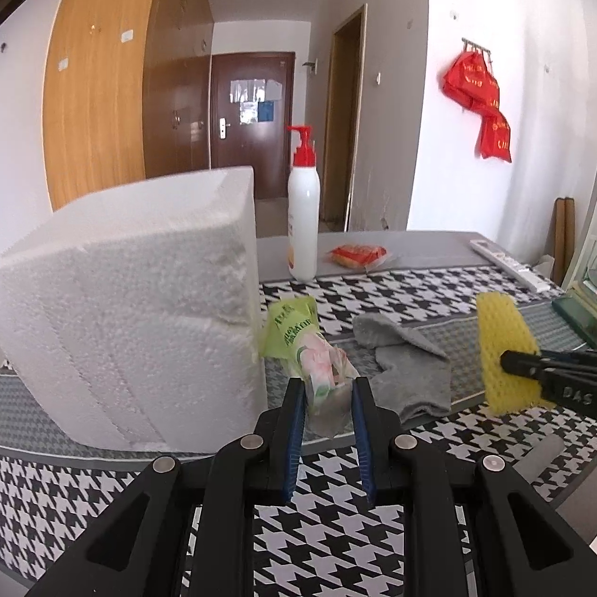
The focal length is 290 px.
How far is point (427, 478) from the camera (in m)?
0.063
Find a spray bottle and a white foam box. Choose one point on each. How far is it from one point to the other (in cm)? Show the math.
Spray bottle: at (305, 179), depth ≈ 31.6 cm
White foam box: at (124, 311), depth ≈ 10.3 cm
Offset in the image plane ≈ 16.7 cm
Depth offset = 31.6 - 10.3 = 21.3 cm
Straight-line distance = √(offset in the image plane² + depth offset²) = √(16.7² + 21.3²) = 27.1 cm
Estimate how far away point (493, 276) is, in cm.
44.5
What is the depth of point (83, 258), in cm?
8.4
